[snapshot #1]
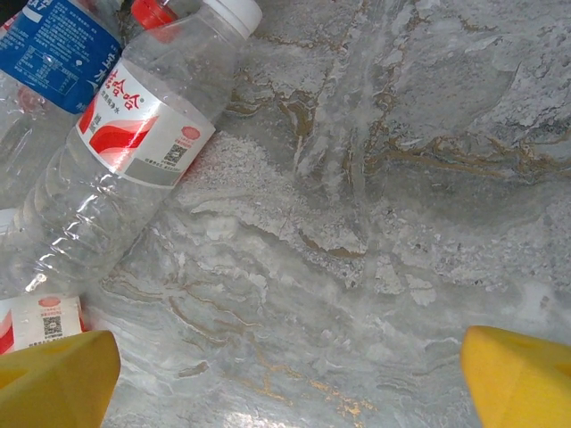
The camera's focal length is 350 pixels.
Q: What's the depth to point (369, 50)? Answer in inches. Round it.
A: 8 inches
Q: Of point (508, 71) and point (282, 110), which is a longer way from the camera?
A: point (282, 110)
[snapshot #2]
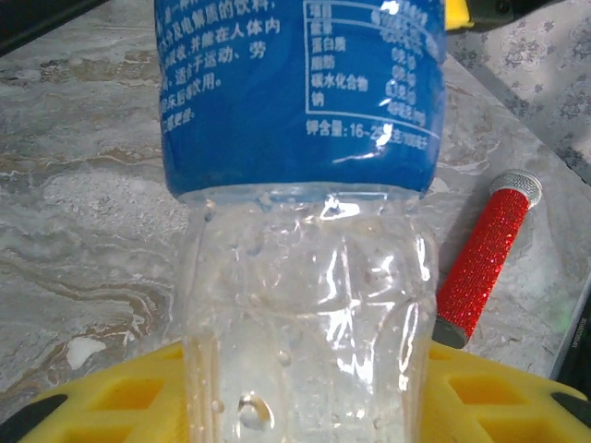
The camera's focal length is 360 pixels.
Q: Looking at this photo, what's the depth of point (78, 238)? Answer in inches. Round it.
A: 10 inches
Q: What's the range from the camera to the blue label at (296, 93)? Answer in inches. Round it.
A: 2 inches
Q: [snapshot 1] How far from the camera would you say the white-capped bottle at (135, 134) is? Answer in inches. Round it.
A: 7 inches
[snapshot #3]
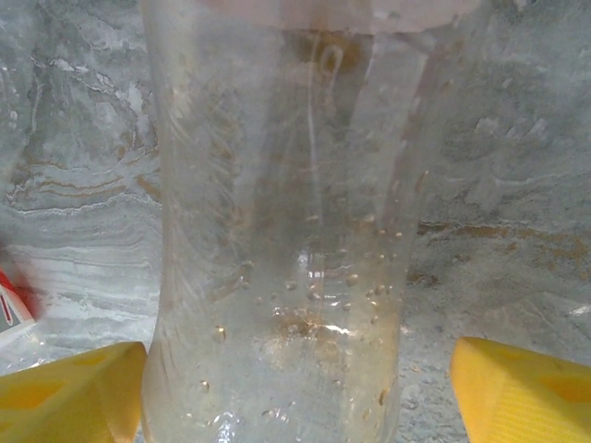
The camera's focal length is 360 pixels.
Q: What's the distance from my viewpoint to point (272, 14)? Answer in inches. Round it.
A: 4 inches
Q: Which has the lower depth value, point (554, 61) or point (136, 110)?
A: point (554, 61)
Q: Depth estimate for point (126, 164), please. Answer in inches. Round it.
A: 5 inches
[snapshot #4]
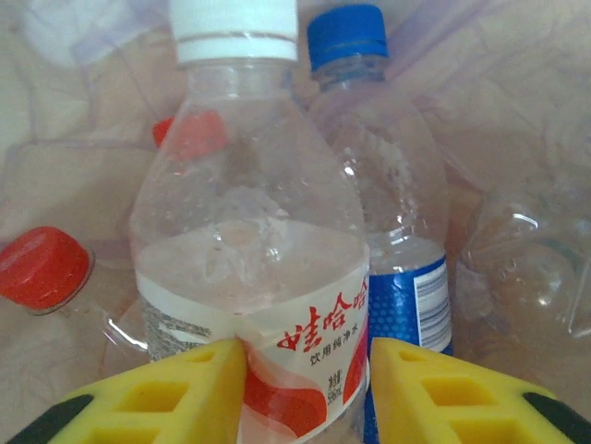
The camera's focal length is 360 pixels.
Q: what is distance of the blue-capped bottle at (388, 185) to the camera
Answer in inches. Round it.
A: 5 inches
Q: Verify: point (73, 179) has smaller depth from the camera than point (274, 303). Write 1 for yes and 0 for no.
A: 0
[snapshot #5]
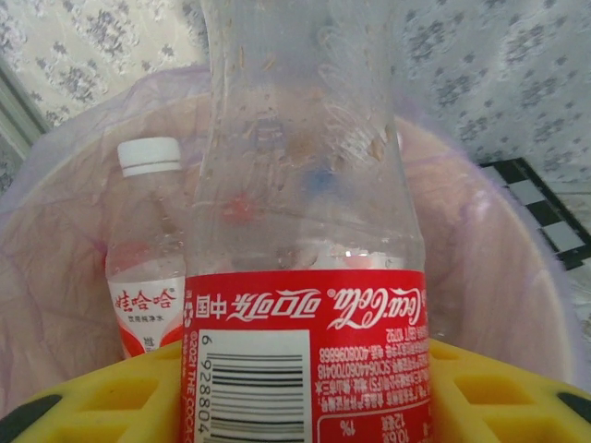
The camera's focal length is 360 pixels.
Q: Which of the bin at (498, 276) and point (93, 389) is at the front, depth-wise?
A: point (93, 389)
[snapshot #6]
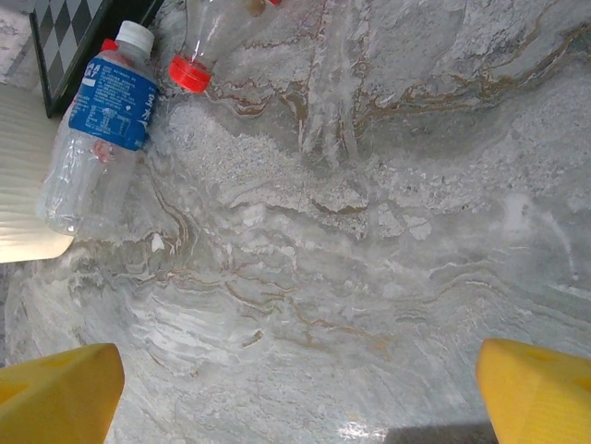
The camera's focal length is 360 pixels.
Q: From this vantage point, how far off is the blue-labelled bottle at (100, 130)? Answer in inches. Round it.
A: 13 inches
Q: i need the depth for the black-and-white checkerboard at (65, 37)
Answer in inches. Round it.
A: 16 inches
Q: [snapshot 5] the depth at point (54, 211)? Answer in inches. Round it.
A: 8 inches
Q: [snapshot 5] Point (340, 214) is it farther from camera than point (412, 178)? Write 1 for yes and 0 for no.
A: 0
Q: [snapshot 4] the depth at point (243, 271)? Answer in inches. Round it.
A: 3 inches
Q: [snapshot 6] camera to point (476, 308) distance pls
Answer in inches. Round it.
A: 7 inches
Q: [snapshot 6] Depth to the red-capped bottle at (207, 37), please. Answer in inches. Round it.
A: 11 inches
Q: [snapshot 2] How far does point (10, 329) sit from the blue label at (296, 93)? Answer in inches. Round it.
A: 10 inches
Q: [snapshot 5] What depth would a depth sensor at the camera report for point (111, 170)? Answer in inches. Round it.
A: 9 inches
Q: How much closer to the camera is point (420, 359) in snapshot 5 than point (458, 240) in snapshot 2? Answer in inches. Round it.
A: 12 inches
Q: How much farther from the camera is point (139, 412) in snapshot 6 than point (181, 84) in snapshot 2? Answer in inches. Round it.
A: 12 inches
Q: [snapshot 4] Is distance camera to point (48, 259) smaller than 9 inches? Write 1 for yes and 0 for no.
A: 1
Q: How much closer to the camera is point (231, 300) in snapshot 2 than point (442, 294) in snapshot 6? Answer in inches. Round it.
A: 5 inches
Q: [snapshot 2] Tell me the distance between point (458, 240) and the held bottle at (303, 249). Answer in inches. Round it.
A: 14 inches
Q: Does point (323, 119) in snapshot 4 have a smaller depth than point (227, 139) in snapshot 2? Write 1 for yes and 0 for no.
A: 0
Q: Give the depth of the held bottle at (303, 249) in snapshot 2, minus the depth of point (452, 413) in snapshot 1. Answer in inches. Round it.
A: -4 inches
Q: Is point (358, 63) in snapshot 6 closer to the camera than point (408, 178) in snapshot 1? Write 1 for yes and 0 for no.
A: 0
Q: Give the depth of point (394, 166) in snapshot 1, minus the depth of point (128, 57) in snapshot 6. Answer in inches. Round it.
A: -6 inches
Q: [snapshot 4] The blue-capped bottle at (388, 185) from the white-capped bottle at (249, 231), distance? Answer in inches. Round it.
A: 3 inches
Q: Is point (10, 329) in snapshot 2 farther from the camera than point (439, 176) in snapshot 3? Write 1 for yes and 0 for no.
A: 1
